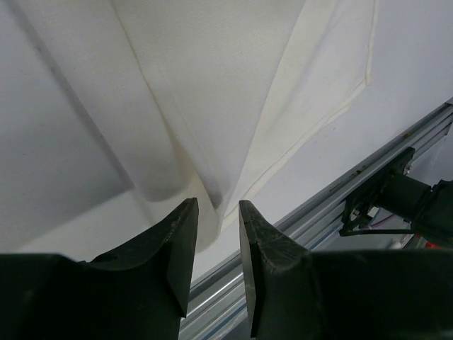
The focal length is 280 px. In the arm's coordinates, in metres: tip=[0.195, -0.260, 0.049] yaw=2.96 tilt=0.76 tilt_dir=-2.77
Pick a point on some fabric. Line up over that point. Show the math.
Fabric: pixel (203, 92)
Going straight down, the gripper lands at: (179, 174)
Error right in the picture ≈ 0.019 m
Error up in the picture ≈ 0.049 m
Picture right, in the arm's axes = (cos(yaw), sin(yaw)) = (cos(2.96), sin(2.96)) = (-0.984, 0.181)
Picture up, in the arm's axes = (-sin(yaw), cos(yaw)) = (-0.181, -0.984)
Move = error right × picture right + error up × picture up = 0.019 × (-0.984, 0.181) + 0.049 × (-0.181, -0.984) = (-0.028, -0.045) m
Goal = tip + move = (0.195, -0.260) + (-0.028, -0.045) = (0.167, -0.305) m
Length of the move = √((-0.028)² + (-0.045)²) = 0.053 m
Lined up to begin with (within 0.02 m)? 0.053 ≥ 0.02, so no
